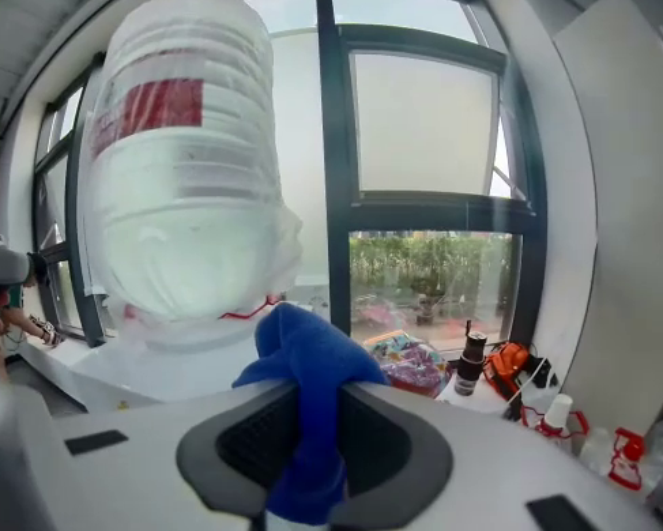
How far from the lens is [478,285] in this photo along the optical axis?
3.200ft

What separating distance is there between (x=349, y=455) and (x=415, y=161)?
94.5 cm

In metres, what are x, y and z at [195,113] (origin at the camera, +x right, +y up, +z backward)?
(-0.123, 0.142, -0.145)

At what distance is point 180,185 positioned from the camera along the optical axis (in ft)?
0.486

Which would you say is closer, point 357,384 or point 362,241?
point 357,384

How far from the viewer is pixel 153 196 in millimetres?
137

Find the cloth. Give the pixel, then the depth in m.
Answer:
(300, 360), 0.093 m

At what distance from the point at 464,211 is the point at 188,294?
883 mm

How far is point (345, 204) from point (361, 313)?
55.3 cm

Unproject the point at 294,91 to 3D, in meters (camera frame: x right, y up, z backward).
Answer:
(-0.149, 0.743, -0.734)

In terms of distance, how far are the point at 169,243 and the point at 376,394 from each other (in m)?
0.192

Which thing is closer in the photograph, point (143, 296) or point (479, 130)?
point (143, 296)

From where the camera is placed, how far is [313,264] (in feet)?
2.764

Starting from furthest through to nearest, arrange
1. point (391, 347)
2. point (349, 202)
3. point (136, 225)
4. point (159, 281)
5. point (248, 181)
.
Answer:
point (349, 202), point (391, 347), point (248, 181), point (159, 281), point (136, 225)

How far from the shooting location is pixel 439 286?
98.8 centimetres

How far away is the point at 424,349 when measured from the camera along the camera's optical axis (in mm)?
592

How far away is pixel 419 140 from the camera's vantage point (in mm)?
774

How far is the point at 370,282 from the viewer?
3.205ft
